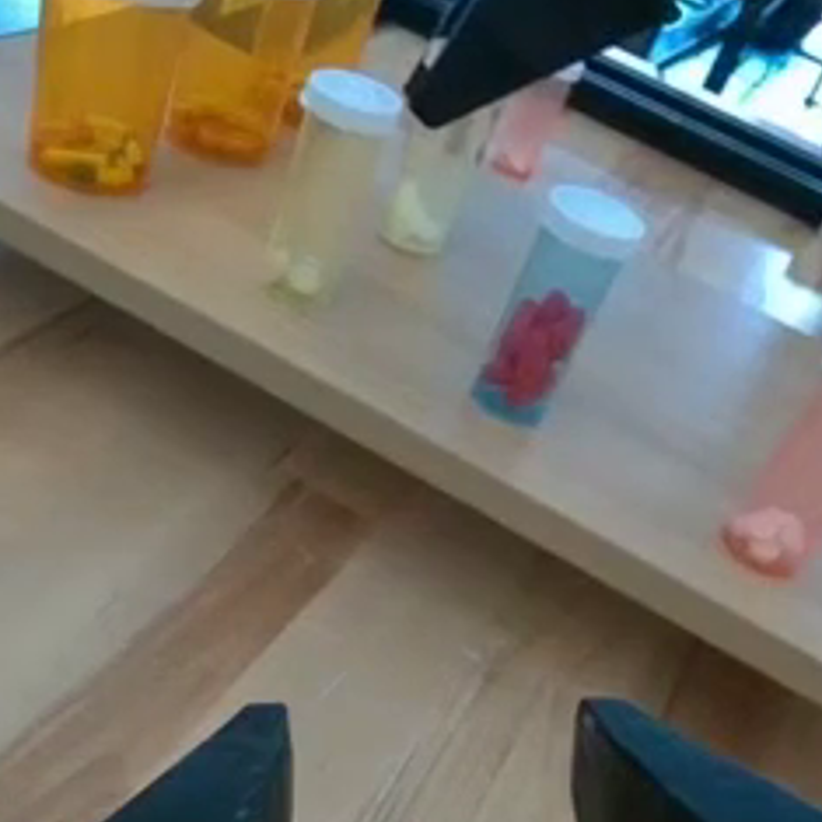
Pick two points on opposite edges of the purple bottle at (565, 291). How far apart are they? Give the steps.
Actual size ≈ 6.5 cm
Edge pixels: (513, 426), (604, 191)
Size in the image = √((604 − 513)² + (426 − 191)²) = 252 px
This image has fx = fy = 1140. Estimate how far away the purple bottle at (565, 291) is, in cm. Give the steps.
Depth = focal length × actual size ÷ size in the image = 1140 × 6.5 ÷ 252 = 29.4 cm
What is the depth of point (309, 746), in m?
0.261
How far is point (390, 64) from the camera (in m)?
0.630
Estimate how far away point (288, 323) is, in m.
0.316
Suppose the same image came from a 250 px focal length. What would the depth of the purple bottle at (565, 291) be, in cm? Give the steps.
Depth = focal length × actual size ÷ size in the image = 250 × 6.5 ÷ 252 = 6.4 cm
